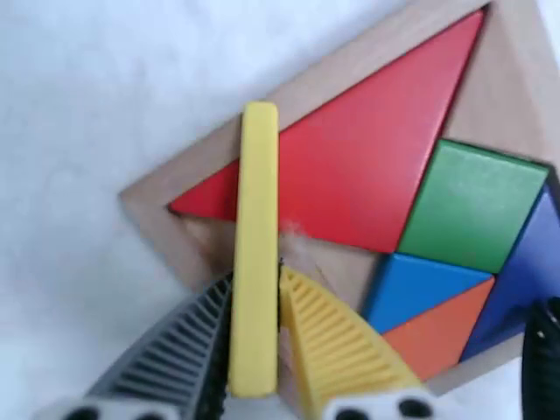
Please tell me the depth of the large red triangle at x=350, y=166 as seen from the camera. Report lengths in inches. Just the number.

4.3

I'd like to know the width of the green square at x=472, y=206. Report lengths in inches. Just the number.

1.3

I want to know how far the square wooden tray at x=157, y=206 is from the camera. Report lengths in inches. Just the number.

4.5

